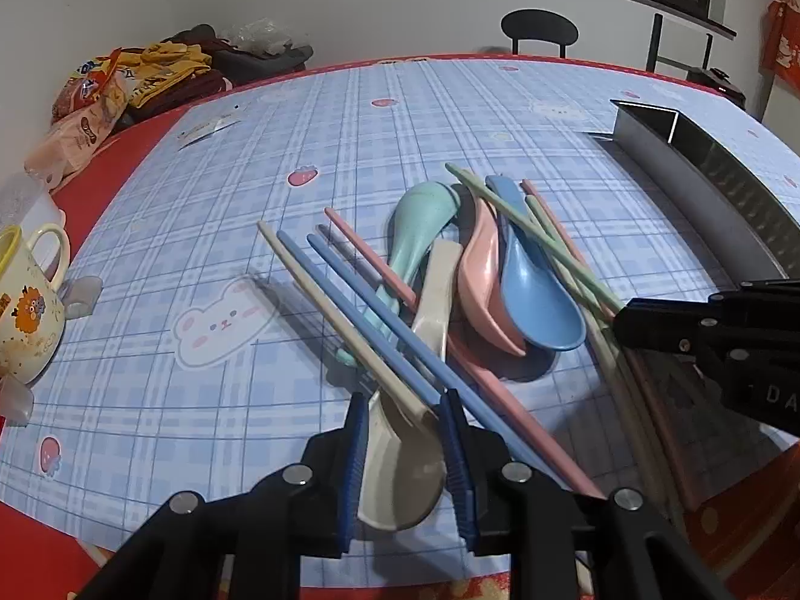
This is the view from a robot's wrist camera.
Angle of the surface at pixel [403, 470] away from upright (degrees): 83
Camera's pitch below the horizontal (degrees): 50
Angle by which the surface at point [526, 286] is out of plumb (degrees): 80
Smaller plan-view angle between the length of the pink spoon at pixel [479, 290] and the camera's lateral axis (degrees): 90
